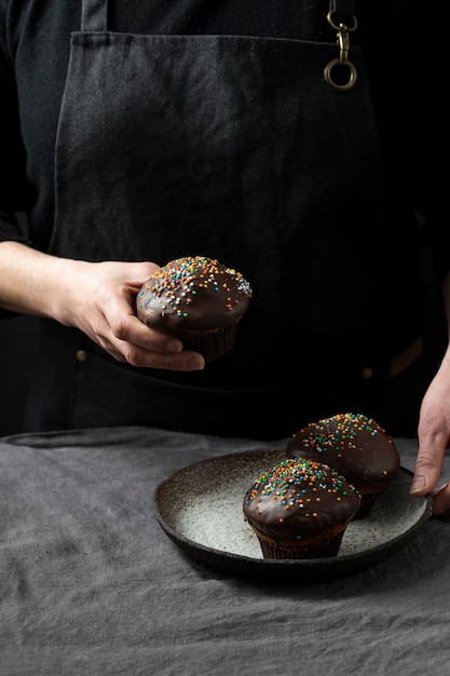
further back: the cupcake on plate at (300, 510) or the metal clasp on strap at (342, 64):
The metal clasp on strap
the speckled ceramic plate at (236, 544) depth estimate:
883 mm
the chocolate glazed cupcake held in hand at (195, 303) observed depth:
909 mm
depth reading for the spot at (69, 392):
1167 mm
